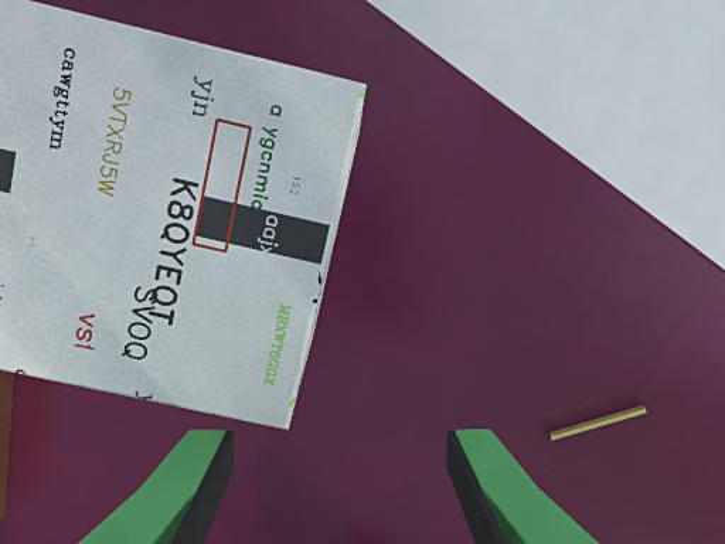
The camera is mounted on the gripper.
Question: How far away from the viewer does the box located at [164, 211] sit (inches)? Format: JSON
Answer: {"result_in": 4.0}

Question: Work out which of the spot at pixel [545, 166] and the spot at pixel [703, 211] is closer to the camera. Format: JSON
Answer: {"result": "spot at pixel [545, 166]"}

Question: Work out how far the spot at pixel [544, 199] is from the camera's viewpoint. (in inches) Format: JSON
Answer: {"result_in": 7.1}

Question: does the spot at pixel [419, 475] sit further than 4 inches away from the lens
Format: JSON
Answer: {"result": true}

